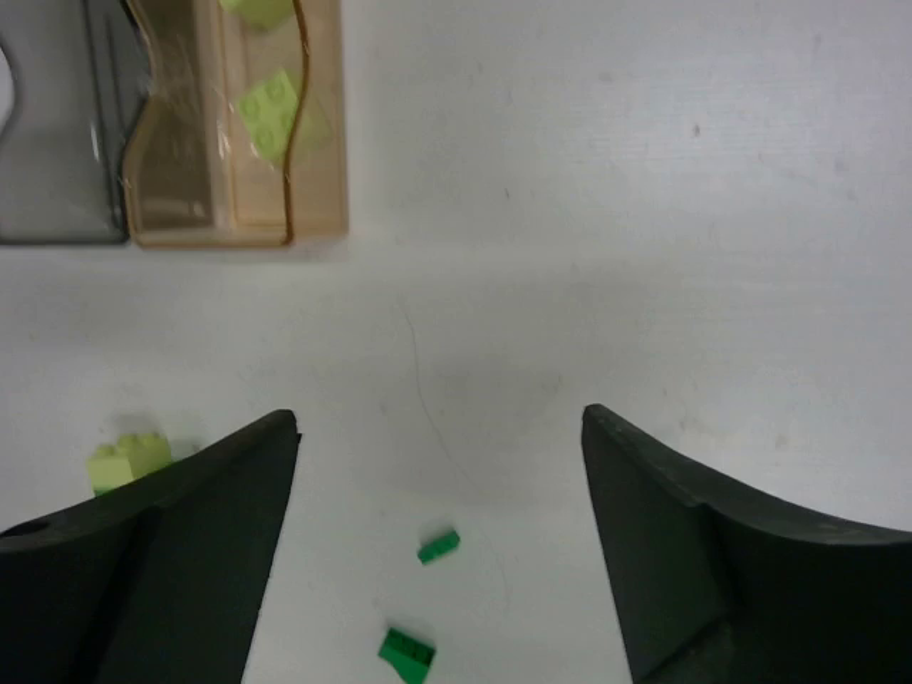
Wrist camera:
1. If this photo were mirrored left-to-right, would the tiny dark green lego at (445, 545) then appear to the right of the yellow-green lego at (124, 462)?
No.
2. Turned upside down, would this picture show the yellow-green lego at (124, 462) on the gripper's right?
Yes.
3. Which way should the tan container at (201, 188) slide to get farther from the centre of the photo, left or right?
Left.
